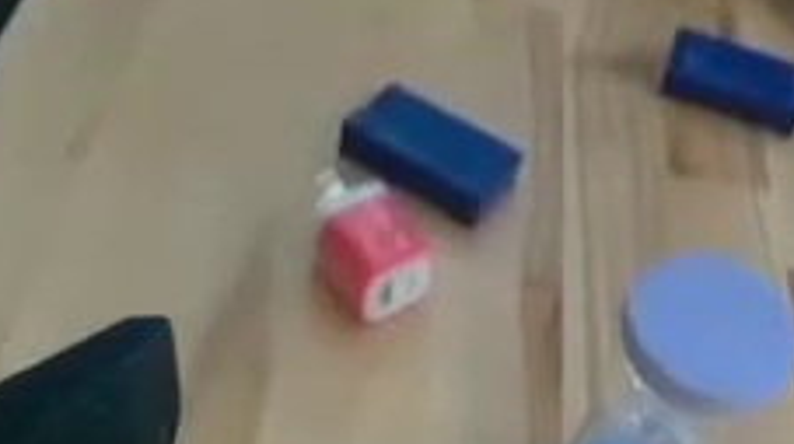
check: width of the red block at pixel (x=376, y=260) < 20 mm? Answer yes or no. no
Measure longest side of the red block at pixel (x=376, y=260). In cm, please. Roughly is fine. 5
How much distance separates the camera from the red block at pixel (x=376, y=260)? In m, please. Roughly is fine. 0.37
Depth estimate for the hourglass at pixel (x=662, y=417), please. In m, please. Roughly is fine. 0.28
